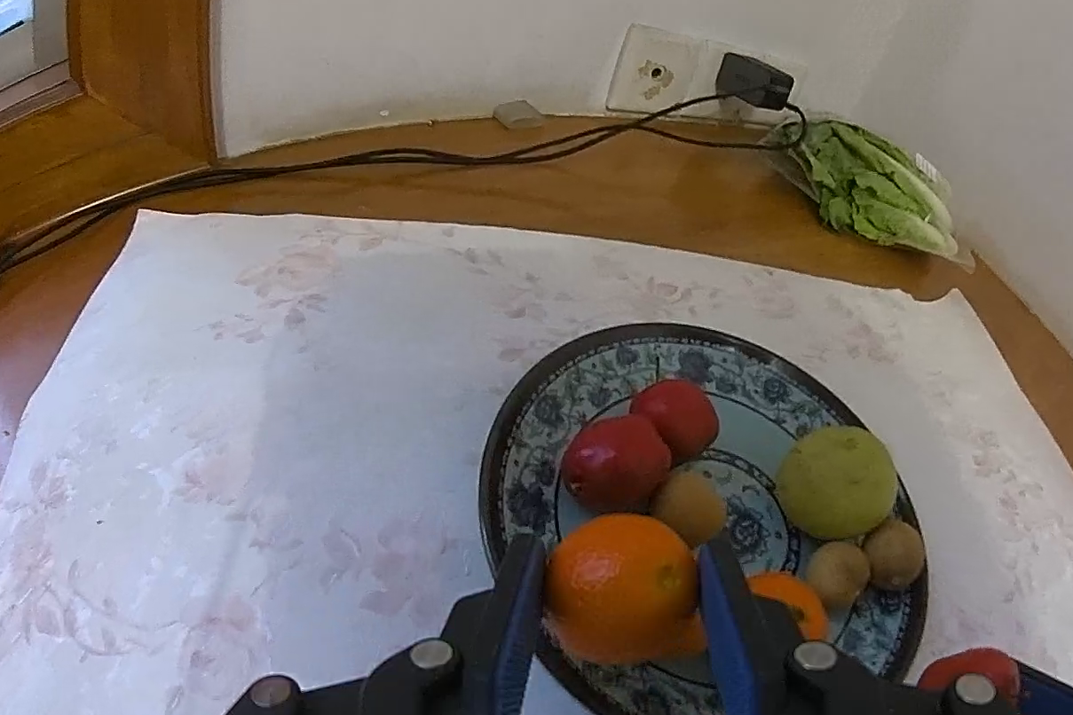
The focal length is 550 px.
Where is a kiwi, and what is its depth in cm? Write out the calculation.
Location: (685, 504)
Endpoints: (663, 483), (720, 530)
Size in the image = √((720 − 663)² + (530 − 483)²) = 74 px
True size ≈ 2.4 cm
Distance = focal length × true size ÷ size in the image = 550 × 2.4 ÷ 74 = 17.8 cm
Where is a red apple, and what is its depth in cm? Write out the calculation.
Location: (617, 464)
Endpoints: (582, 506), (647, 421)
Size in the image = √((647 − 582)² + (506 − 421)²) = 107 px
True size ≈ 3.4 cm
Distance = focal length × true size ÷ size in the image = 550 × 3.4 ÷ 107 = 17.5 cm
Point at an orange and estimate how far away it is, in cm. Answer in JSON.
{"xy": [621, 580], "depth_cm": 11.0}
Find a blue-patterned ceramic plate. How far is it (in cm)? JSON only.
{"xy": [769, 404], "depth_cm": 23.9}
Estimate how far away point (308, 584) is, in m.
0.14
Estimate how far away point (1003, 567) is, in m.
0.23
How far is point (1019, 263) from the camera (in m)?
0.54
